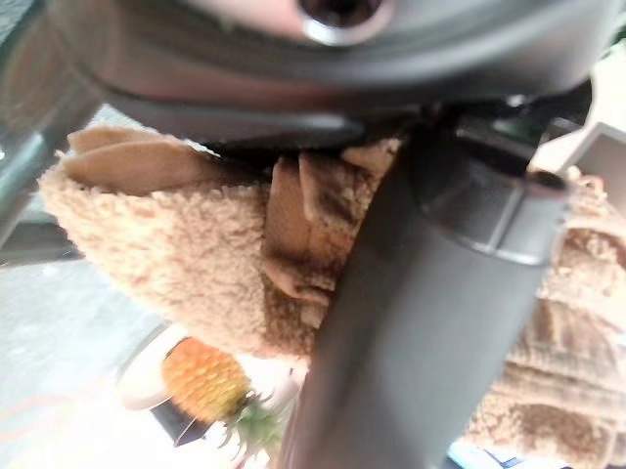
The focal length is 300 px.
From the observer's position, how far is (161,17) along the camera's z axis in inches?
1.55

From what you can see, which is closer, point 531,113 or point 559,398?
point 531,113

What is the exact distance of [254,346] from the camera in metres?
0.087

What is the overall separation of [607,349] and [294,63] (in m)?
0.108

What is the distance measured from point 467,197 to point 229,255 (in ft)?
0.193

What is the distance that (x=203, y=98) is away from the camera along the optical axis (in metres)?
0.053

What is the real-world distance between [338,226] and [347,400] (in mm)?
42

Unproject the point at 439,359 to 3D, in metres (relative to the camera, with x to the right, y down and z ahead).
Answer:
(0.024, 0.024, 0.063)

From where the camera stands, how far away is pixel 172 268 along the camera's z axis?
78mm

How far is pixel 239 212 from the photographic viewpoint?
0.254ft

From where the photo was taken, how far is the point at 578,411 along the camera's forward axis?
0.080 meters

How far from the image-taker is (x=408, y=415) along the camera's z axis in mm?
67

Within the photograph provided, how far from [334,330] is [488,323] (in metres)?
0.034

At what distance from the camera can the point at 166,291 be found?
0.079 m

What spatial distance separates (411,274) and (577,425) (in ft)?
0.237

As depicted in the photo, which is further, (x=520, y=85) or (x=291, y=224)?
(x=291, y=224)

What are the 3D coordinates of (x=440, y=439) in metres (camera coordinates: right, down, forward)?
(0.026, 0.044, 0.068)

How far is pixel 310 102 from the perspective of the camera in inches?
2.16

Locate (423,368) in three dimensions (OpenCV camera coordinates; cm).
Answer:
(2.1, 2.6, 6.4)

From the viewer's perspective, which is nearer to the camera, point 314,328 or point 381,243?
point 381,243

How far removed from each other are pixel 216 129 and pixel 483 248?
0.058 metres
